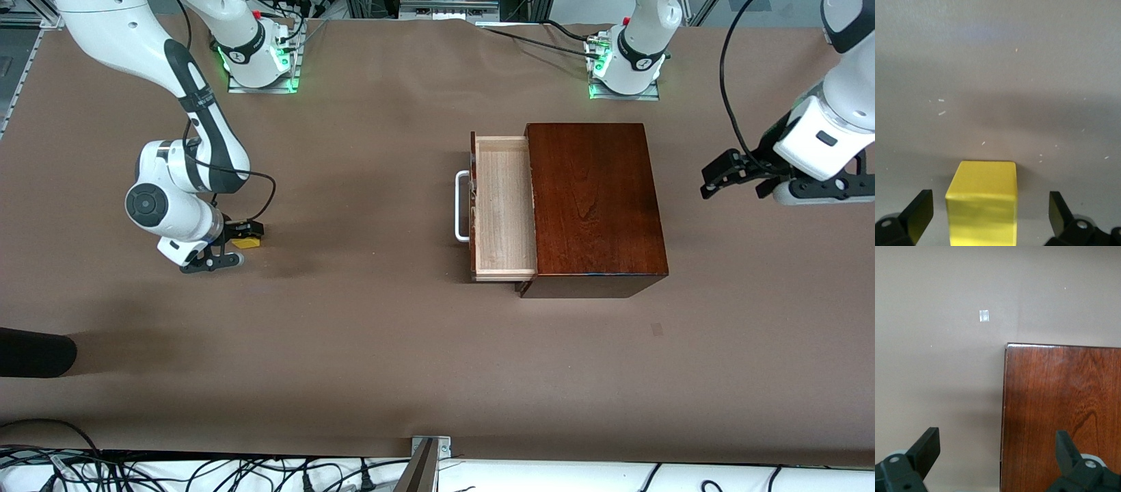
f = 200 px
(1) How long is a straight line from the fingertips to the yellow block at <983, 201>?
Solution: 2.7 cm away.
